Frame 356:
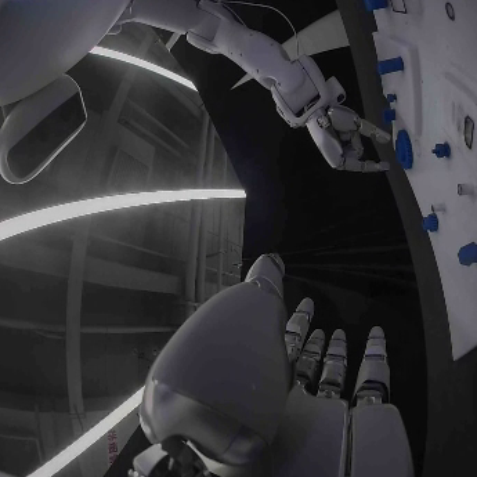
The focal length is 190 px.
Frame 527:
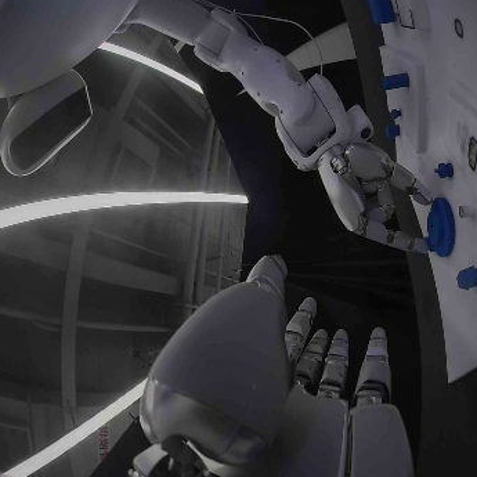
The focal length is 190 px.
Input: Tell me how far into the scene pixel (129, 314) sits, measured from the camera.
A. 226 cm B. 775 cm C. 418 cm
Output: A.
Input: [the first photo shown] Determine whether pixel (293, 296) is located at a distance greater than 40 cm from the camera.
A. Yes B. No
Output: A.
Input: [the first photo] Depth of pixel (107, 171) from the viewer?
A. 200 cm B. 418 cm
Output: A.
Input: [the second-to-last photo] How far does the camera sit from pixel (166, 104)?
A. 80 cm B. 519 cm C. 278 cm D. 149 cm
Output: C.
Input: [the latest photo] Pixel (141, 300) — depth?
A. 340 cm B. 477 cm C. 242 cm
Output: C.
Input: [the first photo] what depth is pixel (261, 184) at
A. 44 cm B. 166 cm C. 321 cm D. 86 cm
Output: B.
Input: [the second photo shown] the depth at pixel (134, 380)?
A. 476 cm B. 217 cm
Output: B.
